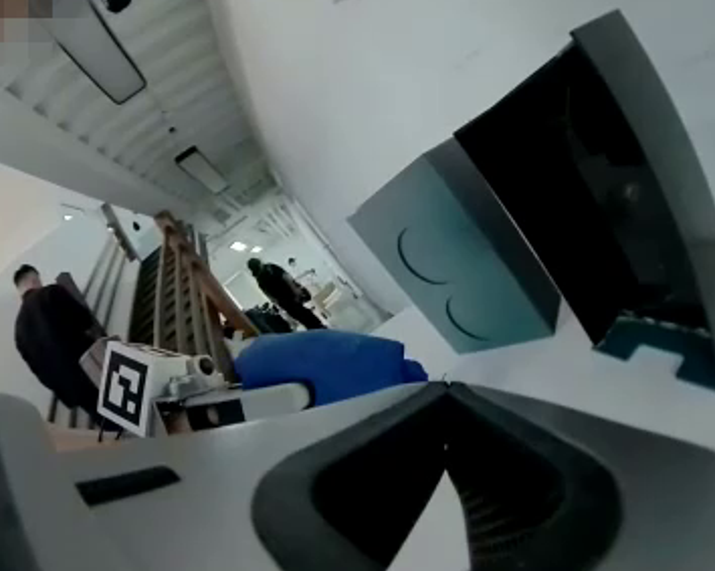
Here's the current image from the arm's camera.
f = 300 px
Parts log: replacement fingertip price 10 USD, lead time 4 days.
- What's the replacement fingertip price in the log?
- The replacement fingertip is listed at 10 USD.
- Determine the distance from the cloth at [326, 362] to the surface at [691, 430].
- I'd say 10.6 in.
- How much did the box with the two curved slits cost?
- The photo doesn't show what that box cost, so I can't tell.
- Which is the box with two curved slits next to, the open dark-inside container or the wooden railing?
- the open dark-inside container
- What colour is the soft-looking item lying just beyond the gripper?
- It's blue.
